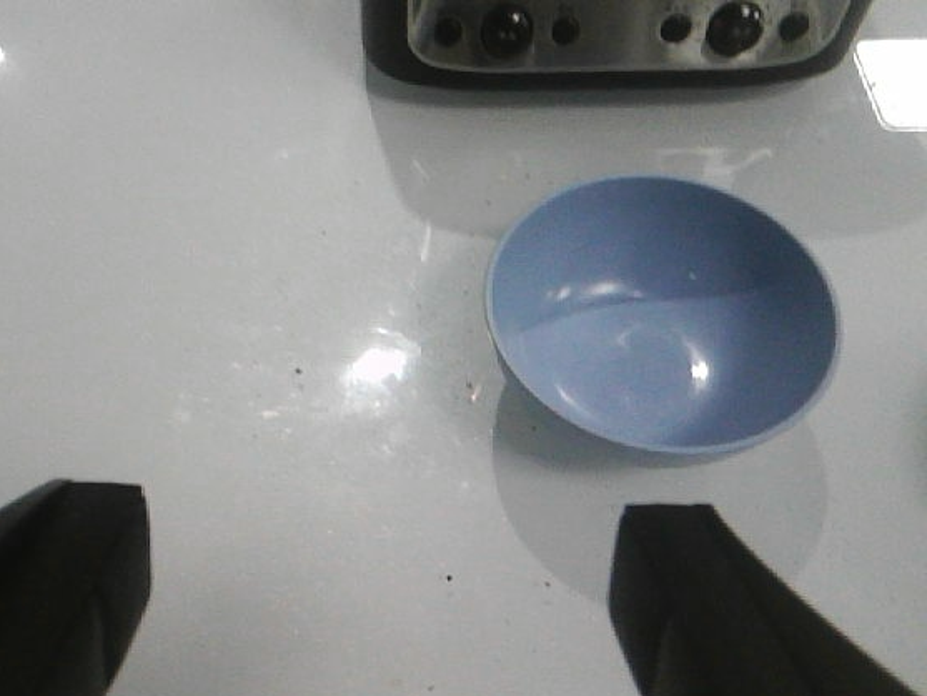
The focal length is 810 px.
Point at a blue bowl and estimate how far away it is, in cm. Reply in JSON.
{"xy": [666, 317], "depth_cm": 37.4}
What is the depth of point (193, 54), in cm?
49.4
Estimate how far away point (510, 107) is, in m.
0.459
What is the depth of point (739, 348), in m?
0.351
